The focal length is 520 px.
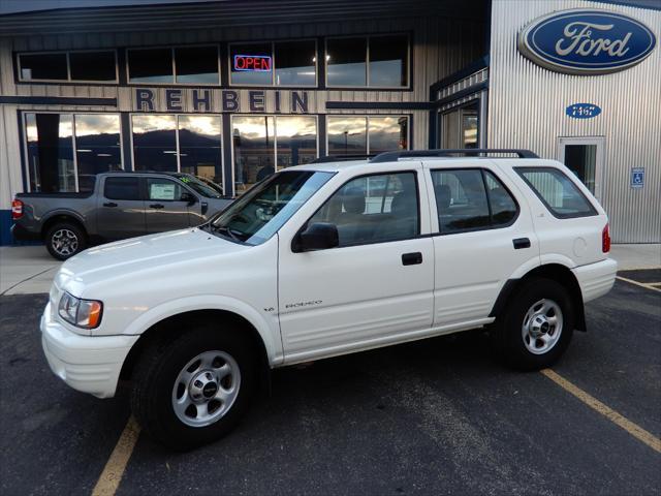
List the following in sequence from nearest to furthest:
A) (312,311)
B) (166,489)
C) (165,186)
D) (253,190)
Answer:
(166,489)
(312,311)
(253,190)
(165,186)

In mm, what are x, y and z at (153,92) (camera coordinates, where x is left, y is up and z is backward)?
(4364, 3830, -12758)

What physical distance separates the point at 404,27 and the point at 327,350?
1180 centimetres

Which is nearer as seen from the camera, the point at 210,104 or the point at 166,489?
the point at 166,489

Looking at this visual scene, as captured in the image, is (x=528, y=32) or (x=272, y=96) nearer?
(x=528, y=32)

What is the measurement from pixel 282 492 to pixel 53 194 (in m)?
9.32

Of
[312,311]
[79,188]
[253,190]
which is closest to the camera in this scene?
[312,311]

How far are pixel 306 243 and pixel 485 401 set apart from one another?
186 centimetres

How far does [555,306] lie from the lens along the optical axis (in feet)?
14.4

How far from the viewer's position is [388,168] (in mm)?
3871

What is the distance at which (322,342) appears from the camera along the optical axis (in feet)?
11.6

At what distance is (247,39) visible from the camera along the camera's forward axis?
1302 centimetres

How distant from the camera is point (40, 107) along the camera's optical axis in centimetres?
1239

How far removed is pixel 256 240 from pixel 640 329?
4549 millimetres

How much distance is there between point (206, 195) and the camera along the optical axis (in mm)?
10289

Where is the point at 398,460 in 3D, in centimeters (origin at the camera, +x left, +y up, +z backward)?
(-41, -128, -313)

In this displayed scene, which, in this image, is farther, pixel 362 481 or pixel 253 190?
pixel 253 190

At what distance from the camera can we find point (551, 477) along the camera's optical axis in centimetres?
295

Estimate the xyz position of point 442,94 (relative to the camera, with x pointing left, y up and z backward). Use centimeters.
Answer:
(-280, 384, -1295)

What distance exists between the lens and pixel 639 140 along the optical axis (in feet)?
38.0

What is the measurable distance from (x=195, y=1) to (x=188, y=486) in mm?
10270

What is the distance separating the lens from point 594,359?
15.6 ft

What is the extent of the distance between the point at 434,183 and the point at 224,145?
10.1m
